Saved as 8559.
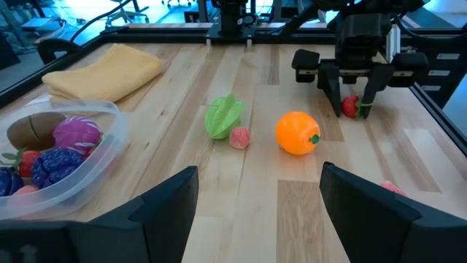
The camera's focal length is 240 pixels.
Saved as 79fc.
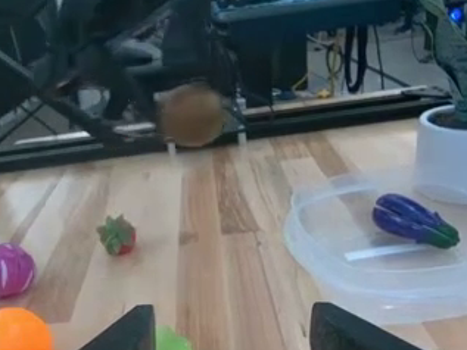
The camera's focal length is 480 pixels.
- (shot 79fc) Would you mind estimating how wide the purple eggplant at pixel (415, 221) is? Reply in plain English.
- Roughly 0.030 m.
